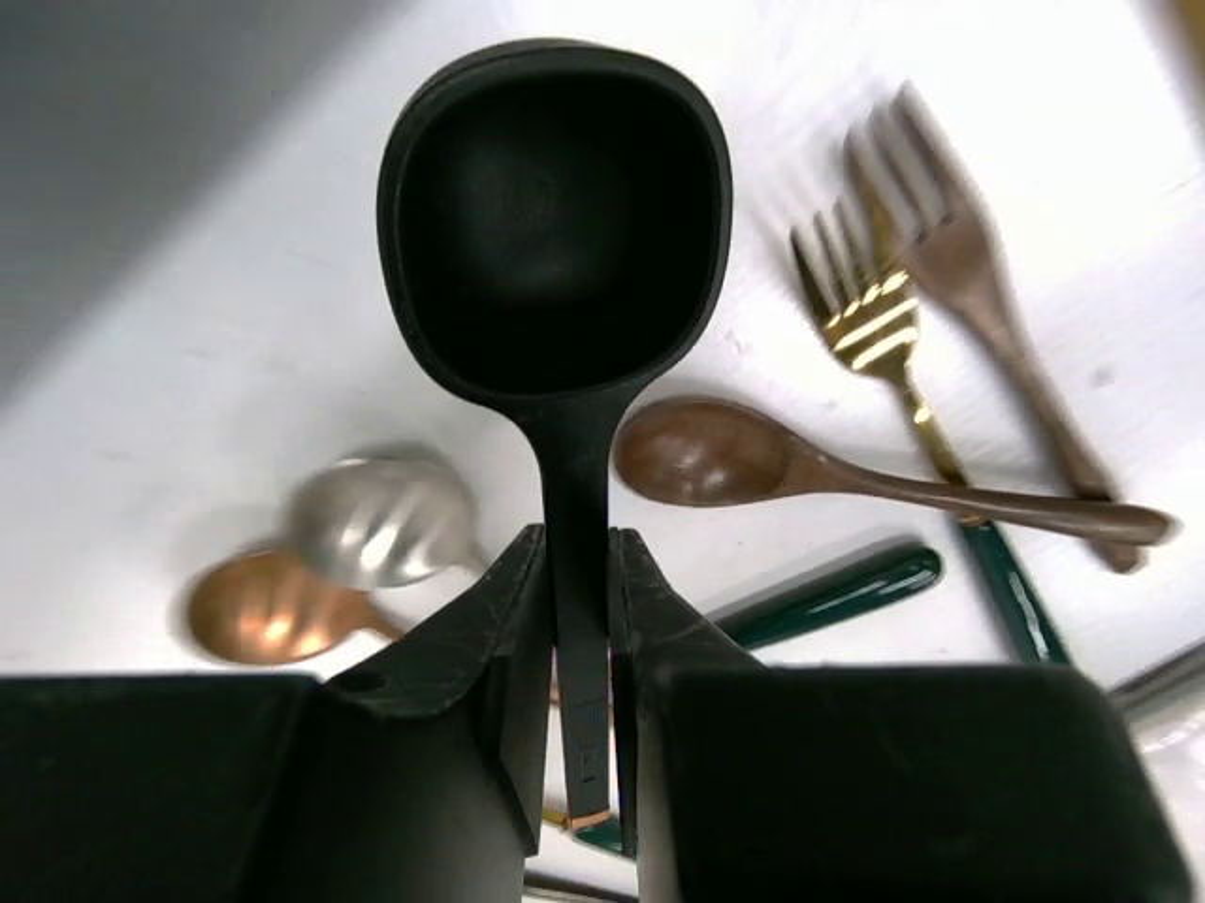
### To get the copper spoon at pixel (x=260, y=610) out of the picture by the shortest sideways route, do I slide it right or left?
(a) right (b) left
(b)

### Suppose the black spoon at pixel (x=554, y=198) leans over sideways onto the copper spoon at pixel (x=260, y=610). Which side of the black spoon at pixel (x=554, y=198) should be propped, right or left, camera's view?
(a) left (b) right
(a)

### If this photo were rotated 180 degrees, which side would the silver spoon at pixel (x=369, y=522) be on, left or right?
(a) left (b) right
(b)

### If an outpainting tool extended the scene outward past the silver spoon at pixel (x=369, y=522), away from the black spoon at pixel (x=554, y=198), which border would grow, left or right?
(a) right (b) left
(b)

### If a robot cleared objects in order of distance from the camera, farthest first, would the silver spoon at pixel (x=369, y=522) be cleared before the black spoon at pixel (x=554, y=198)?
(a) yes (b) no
(a)

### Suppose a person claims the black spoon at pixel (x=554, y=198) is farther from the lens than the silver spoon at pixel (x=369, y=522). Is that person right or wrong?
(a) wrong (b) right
(a)

